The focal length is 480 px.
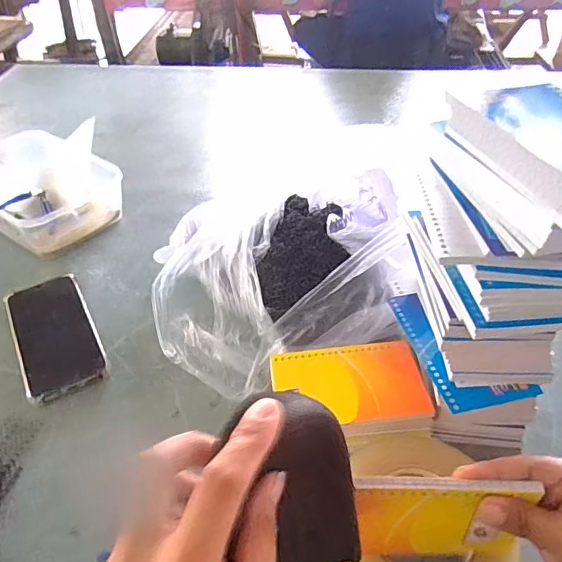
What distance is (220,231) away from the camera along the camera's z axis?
57.4cm

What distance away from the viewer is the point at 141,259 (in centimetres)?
64.7

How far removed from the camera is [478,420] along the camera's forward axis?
16.46 inches

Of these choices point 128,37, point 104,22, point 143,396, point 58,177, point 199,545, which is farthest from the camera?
point 128,37

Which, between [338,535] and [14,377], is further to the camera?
[14,377]

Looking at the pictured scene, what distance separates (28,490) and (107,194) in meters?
0.41

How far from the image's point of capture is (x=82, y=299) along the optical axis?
1.873 feet

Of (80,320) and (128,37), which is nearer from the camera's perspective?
(80,320)

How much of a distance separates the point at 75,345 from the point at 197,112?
0.63 metres

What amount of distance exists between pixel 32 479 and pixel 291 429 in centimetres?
30.6

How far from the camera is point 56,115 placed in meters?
1.01

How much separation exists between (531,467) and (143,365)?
0.37 metres

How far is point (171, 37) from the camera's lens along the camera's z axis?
1642 millimetres

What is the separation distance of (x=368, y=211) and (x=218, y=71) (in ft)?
2.57

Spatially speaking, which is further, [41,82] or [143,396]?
[41,82]

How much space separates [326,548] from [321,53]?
2.01 metres

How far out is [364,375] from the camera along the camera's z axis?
435 millimetres

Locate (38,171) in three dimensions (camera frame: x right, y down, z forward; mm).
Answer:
(-384, -173, 766)

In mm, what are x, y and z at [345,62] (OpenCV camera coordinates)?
(249, -845, 1873)

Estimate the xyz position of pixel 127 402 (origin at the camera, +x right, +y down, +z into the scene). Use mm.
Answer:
(-151, 119, 476)

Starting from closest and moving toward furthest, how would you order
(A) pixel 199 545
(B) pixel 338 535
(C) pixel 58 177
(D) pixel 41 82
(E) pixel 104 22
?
(A) pixel 199 545 < (B) pixel 338 535 < (C) pixel 58 177 < (D) pixel 41 82 < (E) pixel 104 22

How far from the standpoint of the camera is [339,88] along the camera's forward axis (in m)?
1.10

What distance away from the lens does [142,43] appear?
2.47 metres
